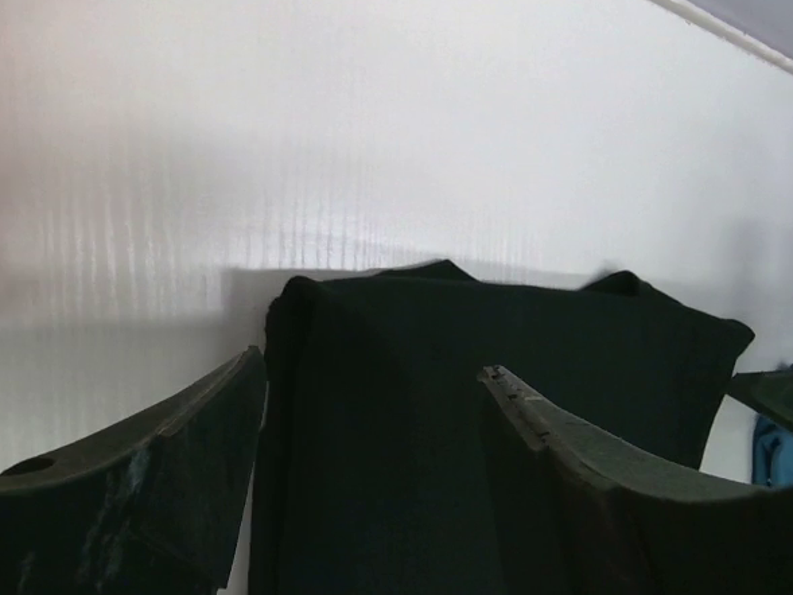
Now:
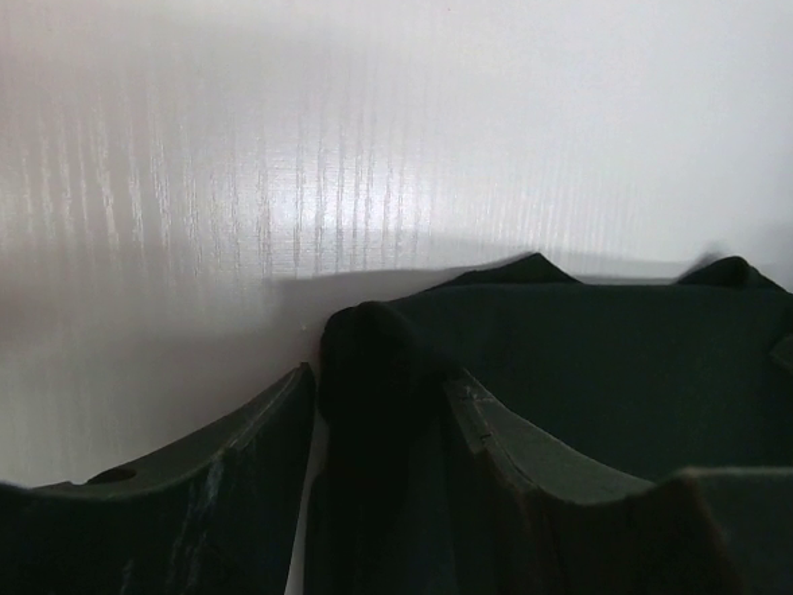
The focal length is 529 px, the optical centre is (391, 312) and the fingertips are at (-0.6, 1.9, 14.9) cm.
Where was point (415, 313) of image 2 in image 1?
[348, 297]
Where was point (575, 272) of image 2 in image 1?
[483, 276]
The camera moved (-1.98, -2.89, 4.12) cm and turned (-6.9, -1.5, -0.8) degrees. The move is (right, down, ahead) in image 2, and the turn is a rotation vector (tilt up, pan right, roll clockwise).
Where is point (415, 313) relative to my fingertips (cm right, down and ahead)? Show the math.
Same point in image 1: (348, 297)
Lens distortion: small
Without the rotation = (348, 297) rotated by (6.9, 1.5, 0.8) degrees = (362, 232)
Shift in y = 232 - 313 = -81 px
Pixels from centre = 232 - 312 = -80 px
Depth = (focal length * move down - pixels from centre * move ahead) / shift = (529 * (-2.89) - (-80) * 4.12) / (-81) = (-1528.81 - (-329.6)) / (-81) = -1199.21 / (-81) = 14.8 cm
Right of the camera = (x - centre x) * depth / focal length = (415 - 391) * 14.8 / 529 = 0.7 cm
Down from the camera = (y - centre y) * depth / focal length = (313 - 312) * 14.8 / 529 = 0.0 cm
From the fingertips = (right, down, depth) - fingertips = (0.7, 0.0, 14.8) - (-0.6, 1.9, 14.9) = (1.3, -1.9, -0.1) cm
Between the fingers? maybe
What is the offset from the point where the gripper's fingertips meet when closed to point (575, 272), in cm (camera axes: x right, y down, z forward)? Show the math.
Same point in image 1: (483, 276)
Lens distortion: small
Without the rotation = (483, 276) rotated by (6.9, 1.5, 0.8) degrees = (500, 212)
Shift in x = 500 - 575 = -75 px
Pixels from centre = 500 - 391 = 109 px
Depth = (focal length * move right - pixels from centre * move ahead) / shift = (529 * (-1.98) - 109 * 4.12) / (-75) = (-1047.42 - 449.08) / (-75) = -1496.5 / (-75) = 20.0 cm
Right of the camera = (x - centre x) * depth / focal length = (575 - 391) * 20.0 / 529 = 7.0 cm
Down from the camera = (y - centre y) * depth / focal length = (272 - 312) * 20.0 / 529 = -1.5 cm
From the fingertips = (right, down, depth) - fingertips = (7.0, -1.5, 20.0) - (-0.6, 1.9, 14.9) = (7.6, -3.4, 5.1) cm
Between the fingers? no
